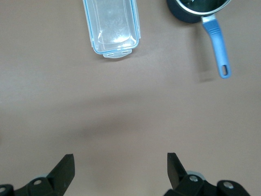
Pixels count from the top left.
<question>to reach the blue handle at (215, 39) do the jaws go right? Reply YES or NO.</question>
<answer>YES</answer>
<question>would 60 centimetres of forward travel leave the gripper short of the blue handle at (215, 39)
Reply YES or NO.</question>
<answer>NO</answer>
